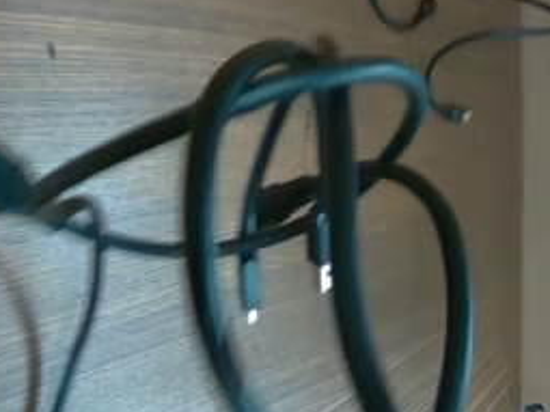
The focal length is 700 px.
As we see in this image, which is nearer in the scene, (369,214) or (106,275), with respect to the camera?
(106,275)

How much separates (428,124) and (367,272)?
16.0 cm

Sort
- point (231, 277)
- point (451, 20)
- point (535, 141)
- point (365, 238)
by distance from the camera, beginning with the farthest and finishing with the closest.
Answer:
point (535, 141) > point (451, 20) > point (365, 238) > point (231, 277)

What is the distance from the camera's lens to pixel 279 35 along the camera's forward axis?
17.75 inches

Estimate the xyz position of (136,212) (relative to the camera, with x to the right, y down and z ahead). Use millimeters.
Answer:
(-72, 3, 361)

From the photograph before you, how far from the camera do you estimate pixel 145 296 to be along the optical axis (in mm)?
370

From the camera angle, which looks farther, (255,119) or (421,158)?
(421,158)

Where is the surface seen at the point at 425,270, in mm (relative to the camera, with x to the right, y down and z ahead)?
(137, 59, 647)

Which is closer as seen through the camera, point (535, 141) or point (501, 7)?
point (501, 7)

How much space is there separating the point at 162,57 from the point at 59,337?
15.3 centimetres

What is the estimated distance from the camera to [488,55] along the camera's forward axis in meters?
0.744

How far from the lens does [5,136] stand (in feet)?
0.977

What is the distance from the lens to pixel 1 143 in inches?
11.66

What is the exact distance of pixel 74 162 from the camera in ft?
1.038

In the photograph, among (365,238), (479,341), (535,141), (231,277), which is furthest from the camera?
(535,141)

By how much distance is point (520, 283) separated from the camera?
34.18 inches

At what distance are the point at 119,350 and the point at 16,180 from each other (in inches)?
4.18

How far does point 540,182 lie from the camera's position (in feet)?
2.781

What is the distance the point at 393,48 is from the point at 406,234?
0.519 ft

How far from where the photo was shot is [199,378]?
0.407m

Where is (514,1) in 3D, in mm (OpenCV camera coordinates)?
(274, -235, 804)

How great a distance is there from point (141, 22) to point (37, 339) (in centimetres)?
16.5

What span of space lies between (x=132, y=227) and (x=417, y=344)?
1.202 feet
